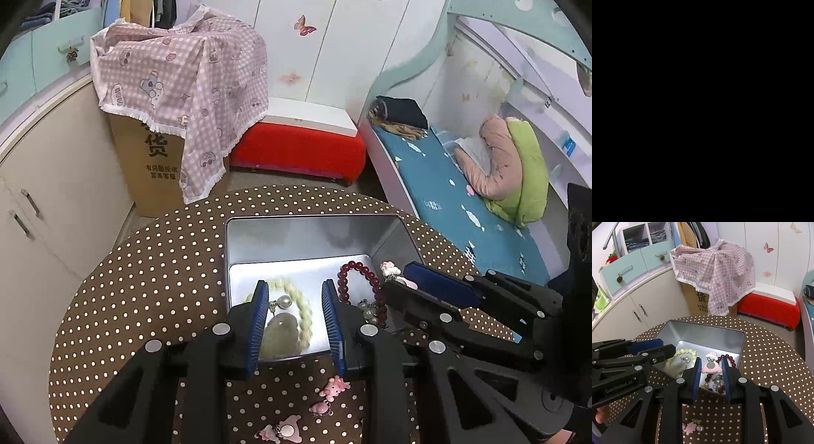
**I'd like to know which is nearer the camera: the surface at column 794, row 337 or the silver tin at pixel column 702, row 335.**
The silver tin at pixel column 702, row 335

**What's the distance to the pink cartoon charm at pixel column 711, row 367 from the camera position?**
Roughly 11.8 cm

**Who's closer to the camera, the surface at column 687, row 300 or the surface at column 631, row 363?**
The surface at column 631, row 363

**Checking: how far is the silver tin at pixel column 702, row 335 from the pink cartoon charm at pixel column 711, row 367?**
Roughly 8.2 cm

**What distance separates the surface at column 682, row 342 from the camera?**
Roughly 24.0 cm

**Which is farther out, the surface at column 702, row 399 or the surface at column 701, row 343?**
The surface at column 701, row 343

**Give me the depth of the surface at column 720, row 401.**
Roughly 14.3 cm

